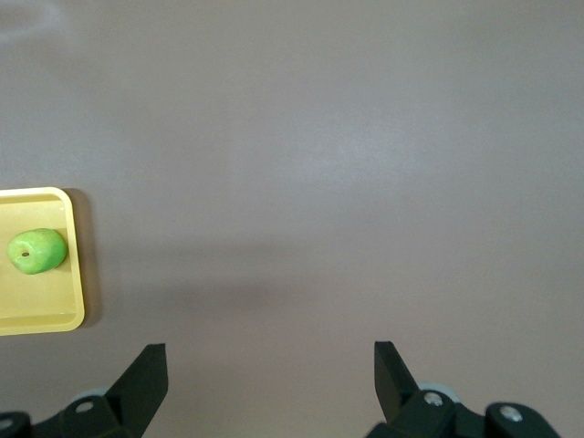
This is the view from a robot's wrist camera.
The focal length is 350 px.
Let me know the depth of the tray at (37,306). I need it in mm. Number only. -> 665
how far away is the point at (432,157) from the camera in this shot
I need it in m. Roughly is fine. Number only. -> 0.63
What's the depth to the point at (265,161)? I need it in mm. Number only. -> 638
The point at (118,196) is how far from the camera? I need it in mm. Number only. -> 648
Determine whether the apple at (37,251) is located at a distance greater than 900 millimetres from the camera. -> nope
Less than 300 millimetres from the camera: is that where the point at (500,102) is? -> nope
